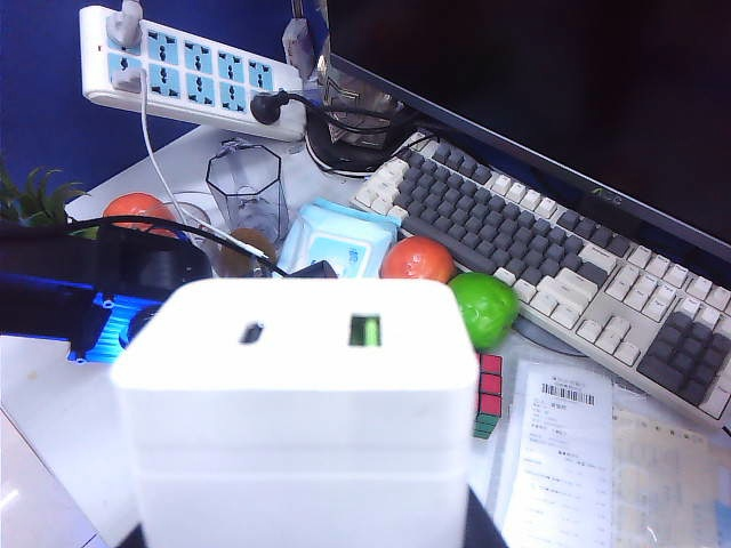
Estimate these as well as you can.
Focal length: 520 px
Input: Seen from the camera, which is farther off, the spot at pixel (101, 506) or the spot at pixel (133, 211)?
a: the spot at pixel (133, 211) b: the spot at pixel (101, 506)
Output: a
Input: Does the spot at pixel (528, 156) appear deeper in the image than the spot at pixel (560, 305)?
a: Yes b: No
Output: b
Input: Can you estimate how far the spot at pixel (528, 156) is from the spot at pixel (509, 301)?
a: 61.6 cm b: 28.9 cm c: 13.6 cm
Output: c
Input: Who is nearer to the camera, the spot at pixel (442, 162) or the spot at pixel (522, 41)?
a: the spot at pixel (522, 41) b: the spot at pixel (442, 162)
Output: a
